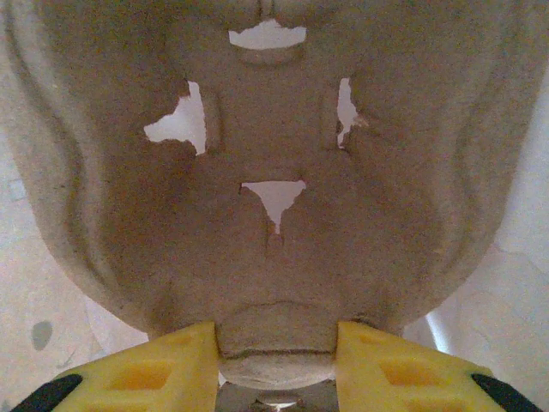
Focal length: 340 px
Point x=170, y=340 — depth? 78 millimeters
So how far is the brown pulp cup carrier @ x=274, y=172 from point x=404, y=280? 52 millimeters
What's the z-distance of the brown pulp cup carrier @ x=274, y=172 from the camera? 112 millimeters
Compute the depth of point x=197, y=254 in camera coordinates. 97 millimeters
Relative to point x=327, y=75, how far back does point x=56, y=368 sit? 90 millimeters
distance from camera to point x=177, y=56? 94 millimeters
